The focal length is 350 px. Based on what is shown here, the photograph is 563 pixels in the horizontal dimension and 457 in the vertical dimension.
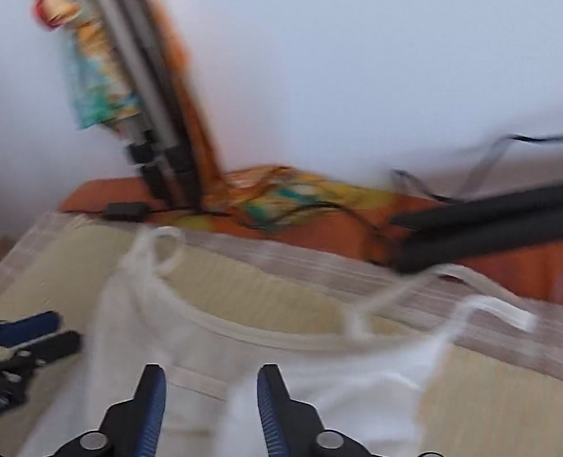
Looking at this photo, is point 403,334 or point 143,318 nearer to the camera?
point 403,334

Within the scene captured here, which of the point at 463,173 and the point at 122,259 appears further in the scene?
the point at 122,259

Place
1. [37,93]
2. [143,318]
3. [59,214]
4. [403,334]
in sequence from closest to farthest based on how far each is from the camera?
[403,334]
[143,318]
[37,93]
[59,214]

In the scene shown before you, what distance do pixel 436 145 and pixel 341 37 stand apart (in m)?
0.104

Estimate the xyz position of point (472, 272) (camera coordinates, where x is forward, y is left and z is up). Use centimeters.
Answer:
(20.6, -13.0, -2.4)

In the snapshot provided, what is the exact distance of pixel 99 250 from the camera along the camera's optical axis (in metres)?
0.329

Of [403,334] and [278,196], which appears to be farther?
[278,196]

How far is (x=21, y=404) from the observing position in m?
0.140

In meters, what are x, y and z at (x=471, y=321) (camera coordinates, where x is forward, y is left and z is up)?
(0.186, -0.120, -0.051)

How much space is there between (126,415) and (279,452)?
4.4 cm

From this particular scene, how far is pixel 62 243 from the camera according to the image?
376 mm

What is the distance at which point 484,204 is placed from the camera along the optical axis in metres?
0.202

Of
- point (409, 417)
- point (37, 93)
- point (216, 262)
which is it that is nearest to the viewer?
point (409, 417)

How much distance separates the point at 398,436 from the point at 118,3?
13.15 inches

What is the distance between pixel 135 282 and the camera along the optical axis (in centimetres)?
25.9

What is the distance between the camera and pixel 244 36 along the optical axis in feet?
0.801

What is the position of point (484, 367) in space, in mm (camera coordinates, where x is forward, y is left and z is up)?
(161, -119, -71)

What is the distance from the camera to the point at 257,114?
29.7 cm

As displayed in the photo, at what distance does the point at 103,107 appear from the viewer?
0.268 meters

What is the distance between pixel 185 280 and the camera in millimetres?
265

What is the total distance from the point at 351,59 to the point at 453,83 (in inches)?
2.92

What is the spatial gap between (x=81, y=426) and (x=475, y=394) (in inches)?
9.58

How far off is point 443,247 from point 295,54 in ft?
0.563
